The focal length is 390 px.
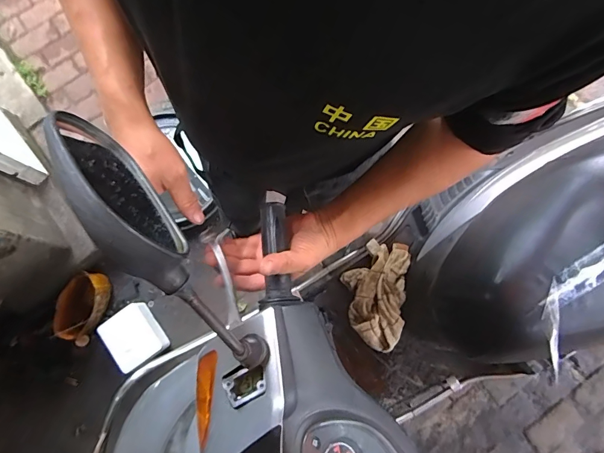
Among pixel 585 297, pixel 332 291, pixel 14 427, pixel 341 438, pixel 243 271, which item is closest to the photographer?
pixel 341 438

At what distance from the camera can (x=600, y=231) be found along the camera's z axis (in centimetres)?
65.7

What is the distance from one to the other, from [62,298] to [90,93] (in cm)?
81.8

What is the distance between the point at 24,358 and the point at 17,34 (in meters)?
1.215

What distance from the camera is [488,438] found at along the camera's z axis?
129.3cm

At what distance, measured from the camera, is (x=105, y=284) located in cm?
138.3

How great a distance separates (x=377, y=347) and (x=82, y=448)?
1.110m

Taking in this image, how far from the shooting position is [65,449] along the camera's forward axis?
1340 mm

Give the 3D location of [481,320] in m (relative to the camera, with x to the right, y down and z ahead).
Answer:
(0.318, 0.166, 0.688)

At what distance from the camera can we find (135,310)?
1382 mm

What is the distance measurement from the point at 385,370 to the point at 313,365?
2.411ft

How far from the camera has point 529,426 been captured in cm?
130.1

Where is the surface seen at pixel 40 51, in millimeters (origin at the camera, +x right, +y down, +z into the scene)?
(-1047, -700, 1554)

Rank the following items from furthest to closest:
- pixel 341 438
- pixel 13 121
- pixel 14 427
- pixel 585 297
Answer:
pixel 13 121, pixel 14 427, pixel 585 297, pixel 341 438

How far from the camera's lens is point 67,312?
1.339 m

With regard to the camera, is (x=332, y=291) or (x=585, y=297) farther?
(x=332, y=291)

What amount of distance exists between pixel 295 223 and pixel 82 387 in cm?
131.0

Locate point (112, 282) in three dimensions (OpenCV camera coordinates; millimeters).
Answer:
(-688, 202, 1410)

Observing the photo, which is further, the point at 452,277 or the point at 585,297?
the point at 452,277

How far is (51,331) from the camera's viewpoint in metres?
1.316

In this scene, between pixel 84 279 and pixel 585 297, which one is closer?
pixel 585 297

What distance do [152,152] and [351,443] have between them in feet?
1.144

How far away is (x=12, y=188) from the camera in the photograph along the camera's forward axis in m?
1.161
